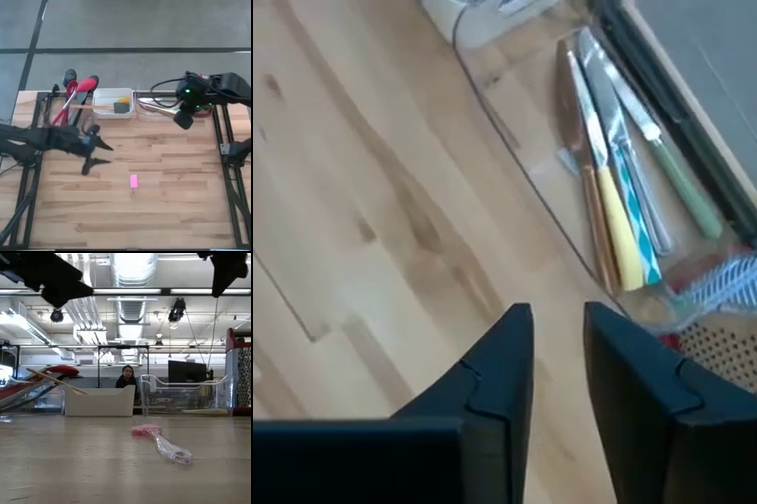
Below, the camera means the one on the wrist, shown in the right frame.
pixel <746, 317> vs pixel <430, 109> closest ... pixel <746, 317>
range pixel <319, 235> to pixel <410, 136> ... 11.2 cm
measured distance pixel <563, 207> to pixel <427, 385> ... 18.8 cm
camera range to pixel <319, 235> ... 37.6 cm
pixel <427, 385> distance to camera ... 37.4 cm
pixel <563, 207> camera depth ... 39.9 cm
sensor-to-pixel <484, 111> distance ... 40.0 cm
